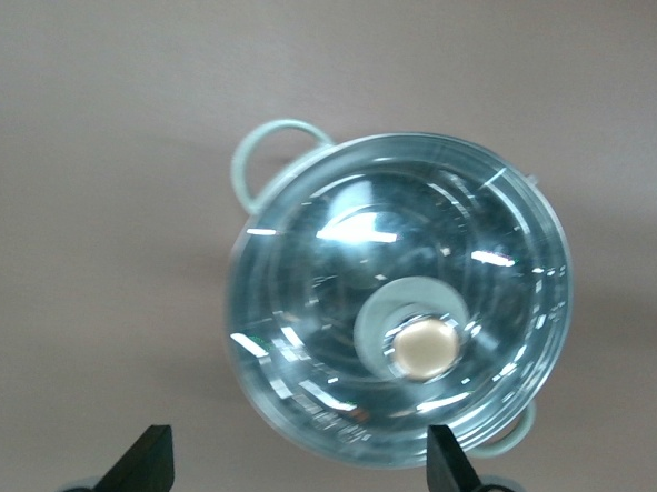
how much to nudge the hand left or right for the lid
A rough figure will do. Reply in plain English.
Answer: 5 centimeters right, more or less.
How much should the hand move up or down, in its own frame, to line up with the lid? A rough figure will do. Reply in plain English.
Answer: It's 4 centimeters up.
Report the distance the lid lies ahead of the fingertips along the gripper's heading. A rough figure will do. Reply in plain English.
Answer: 10 centimeters.
